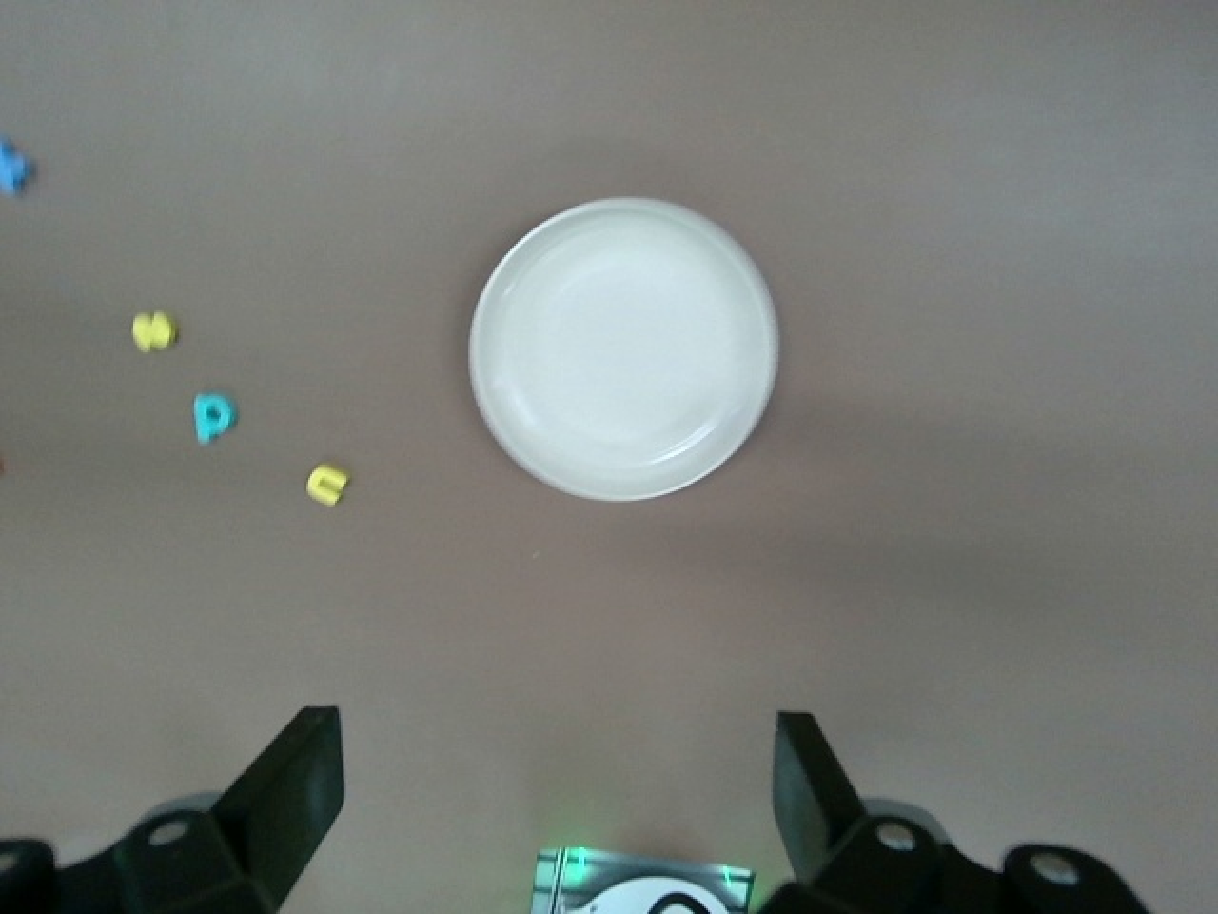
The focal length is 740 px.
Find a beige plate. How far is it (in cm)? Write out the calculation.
Location: (625, 349)
Edges: (469, 350), (777, 350)
Span in pixels = 777 − 469 = 308 px
Real span ≈ 20.3 cm
Distance = focal length × real span / span in pixels = 740 × 20.3 / 308 = 48.8 cm
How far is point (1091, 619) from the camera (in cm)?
57.6
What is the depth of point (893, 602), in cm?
57.1
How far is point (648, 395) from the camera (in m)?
0.512
